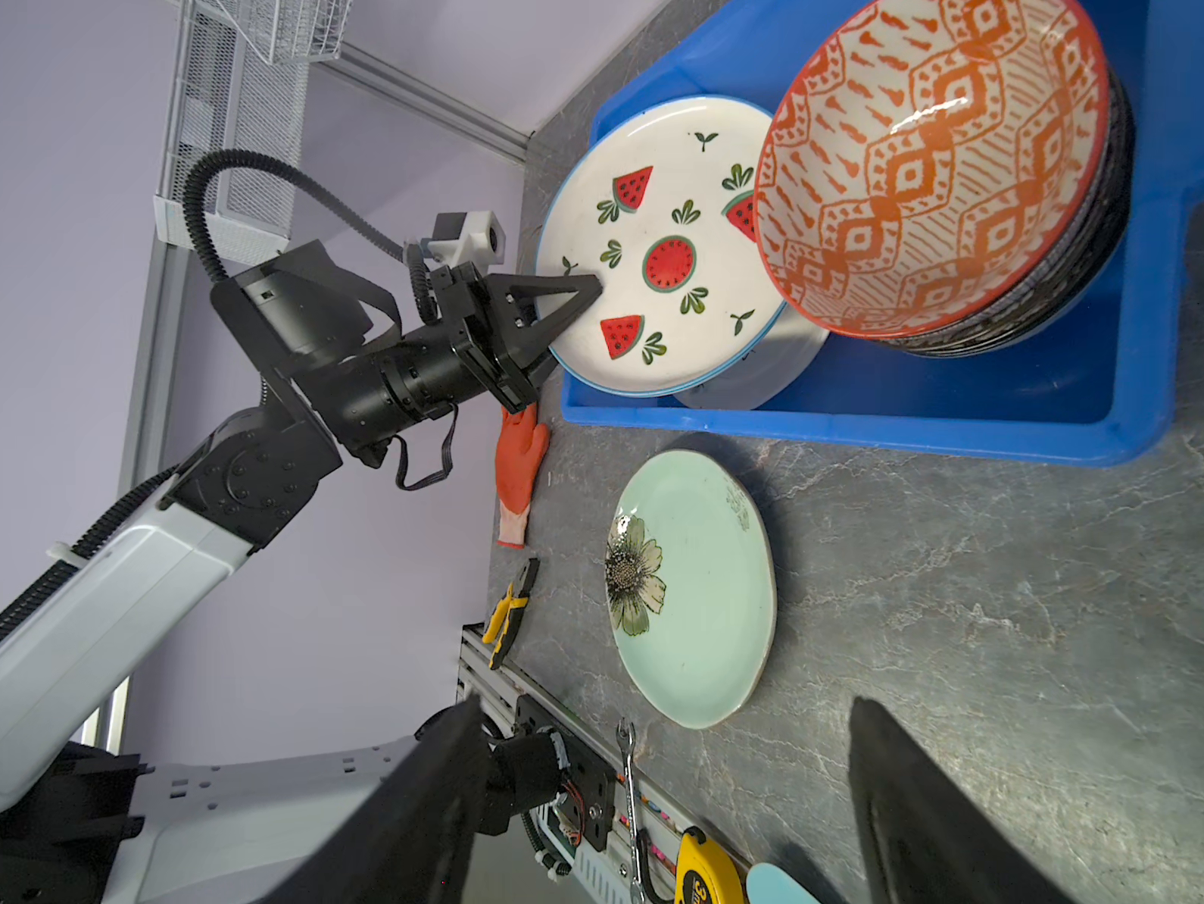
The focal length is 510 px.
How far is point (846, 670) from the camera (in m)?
0.315
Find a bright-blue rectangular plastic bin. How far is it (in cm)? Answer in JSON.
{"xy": [1063, 399], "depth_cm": 24.3}
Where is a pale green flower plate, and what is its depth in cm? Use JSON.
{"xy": [690, 563], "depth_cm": 41.4}
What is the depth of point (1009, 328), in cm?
19.8
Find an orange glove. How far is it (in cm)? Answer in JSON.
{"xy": [523, 443], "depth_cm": 66.2}
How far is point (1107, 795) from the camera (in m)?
0.221
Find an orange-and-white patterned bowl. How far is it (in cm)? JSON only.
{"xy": [937, 137], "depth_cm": 21.5}
